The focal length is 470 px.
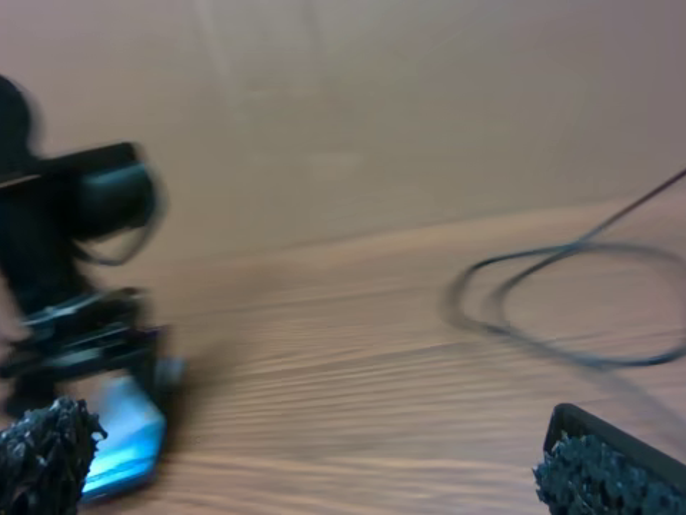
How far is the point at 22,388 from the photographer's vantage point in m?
0.324

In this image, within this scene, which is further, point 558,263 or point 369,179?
point 369,179

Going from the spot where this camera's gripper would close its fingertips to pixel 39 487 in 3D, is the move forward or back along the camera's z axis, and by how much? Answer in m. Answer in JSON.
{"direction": "back", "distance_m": 0.019}

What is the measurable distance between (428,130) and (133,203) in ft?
1.211

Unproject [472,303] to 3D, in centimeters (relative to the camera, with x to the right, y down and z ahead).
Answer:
(12.2, 4.4, 44.6)

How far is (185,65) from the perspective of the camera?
614mm

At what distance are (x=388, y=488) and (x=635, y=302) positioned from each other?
0.845ft

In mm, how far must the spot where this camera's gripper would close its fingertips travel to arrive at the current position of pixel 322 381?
313

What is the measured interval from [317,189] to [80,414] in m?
0.576

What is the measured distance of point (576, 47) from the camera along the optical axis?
1.661 ft

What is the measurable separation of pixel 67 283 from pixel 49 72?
1.664ft

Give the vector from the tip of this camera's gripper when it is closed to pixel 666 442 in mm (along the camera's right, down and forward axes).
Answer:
(192, 73, 180)

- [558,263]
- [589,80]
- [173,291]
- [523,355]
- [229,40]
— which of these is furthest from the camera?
[173,291]

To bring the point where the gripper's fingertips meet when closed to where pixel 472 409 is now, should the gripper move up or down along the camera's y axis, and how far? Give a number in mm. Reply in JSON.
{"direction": "down", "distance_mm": 74}

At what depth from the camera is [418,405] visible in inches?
13.74

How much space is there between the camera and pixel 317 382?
1.313 ft

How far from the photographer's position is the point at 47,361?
31.3 centimetres

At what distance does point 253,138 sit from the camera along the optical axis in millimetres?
638

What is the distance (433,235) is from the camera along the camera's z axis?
59.7cm

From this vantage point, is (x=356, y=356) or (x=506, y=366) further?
(x=356, y=356)

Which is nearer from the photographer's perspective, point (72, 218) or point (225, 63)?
point (72, 218)

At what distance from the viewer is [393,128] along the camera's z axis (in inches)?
23.18

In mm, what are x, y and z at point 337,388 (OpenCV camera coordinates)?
(-5, 109, 386)

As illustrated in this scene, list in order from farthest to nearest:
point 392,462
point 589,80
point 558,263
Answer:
point 589,80, point 558,263, point 392,462

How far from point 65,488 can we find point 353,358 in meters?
0.343

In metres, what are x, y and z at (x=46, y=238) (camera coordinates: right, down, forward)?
(-0.214, -0.014, 0.322)

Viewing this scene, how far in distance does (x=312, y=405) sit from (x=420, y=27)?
0.429 m
